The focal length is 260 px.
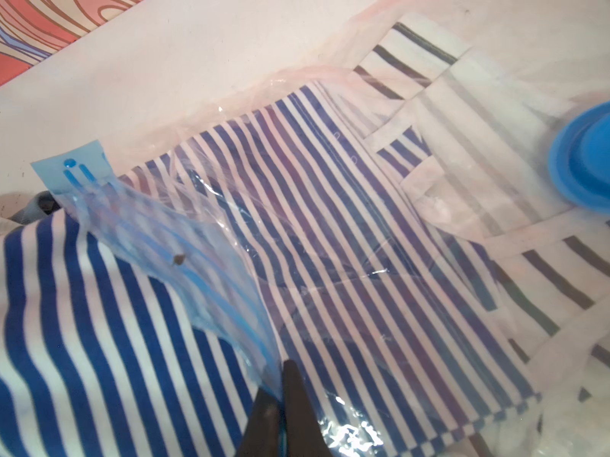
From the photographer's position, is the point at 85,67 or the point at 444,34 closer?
the point at 444,34

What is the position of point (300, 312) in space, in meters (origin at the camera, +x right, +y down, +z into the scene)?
(-0.003, 0.046, 0.150)

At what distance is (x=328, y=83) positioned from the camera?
0.662ft

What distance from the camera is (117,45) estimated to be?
0.971 ft

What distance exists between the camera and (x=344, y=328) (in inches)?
5.80

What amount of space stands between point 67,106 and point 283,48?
280mm

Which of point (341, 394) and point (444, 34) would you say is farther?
point (444, 34)

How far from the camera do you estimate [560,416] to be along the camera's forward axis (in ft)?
0.432

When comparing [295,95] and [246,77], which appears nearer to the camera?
[295,95]

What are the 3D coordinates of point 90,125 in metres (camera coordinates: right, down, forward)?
(-0.242, -0.108, 0.268)

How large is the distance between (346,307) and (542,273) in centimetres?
10.0

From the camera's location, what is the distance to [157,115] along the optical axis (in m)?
0.245

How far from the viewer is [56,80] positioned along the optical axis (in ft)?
1.019

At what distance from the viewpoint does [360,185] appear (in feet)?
0.555

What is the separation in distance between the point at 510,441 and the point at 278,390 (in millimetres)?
131

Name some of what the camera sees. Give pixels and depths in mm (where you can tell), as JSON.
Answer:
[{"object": "zip strip", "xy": [204, 277]}, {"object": "black-striped garment", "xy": [561, 277], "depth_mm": 141}]

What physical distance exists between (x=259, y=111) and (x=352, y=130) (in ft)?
0.254

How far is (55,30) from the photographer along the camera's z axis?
0.321m
